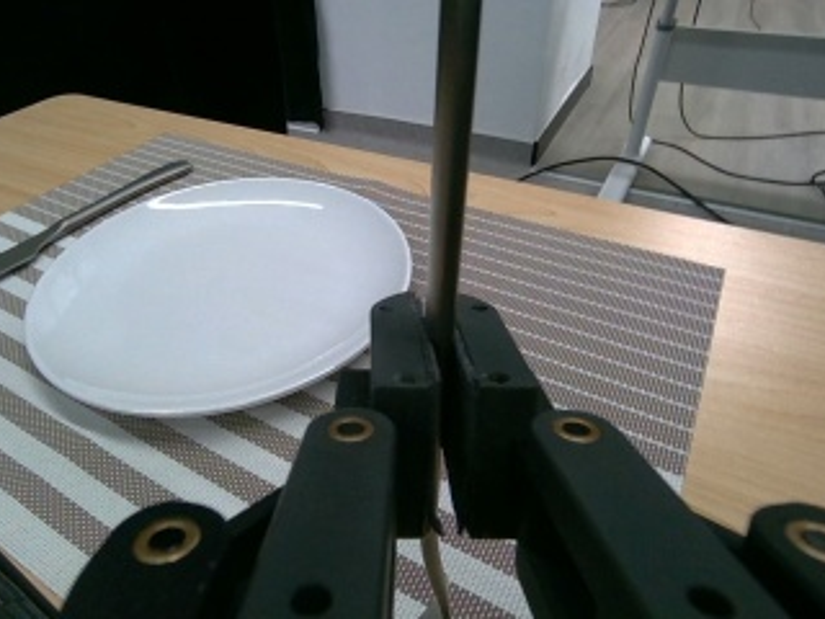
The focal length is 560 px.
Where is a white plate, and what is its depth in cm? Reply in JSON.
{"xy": [197, 313], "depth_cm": 29.8}
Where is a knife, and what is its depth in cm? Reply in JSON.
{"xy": [27, 251], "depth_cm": 35.2}
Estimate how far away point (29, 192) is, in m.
0.423
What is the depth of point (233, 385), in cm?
24.5
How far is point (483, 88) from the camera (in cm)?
164.7
